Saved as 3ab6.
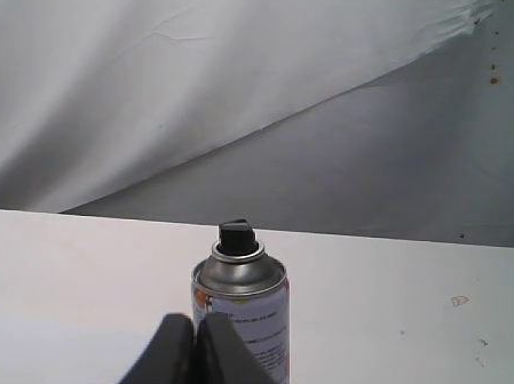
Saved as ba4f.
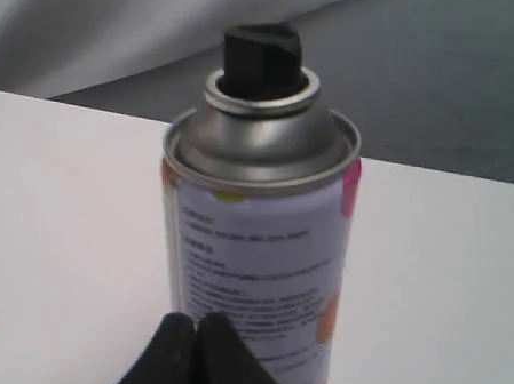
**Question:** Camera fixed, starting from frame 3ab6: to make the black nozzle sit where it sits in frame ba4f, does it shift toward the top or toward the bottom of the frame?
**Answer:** toward the top

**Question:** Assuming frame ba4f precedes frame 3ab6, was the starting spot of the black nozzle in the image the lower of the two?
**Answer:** no

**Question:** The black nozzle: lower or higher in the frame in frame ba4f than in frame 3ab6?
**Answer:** higher

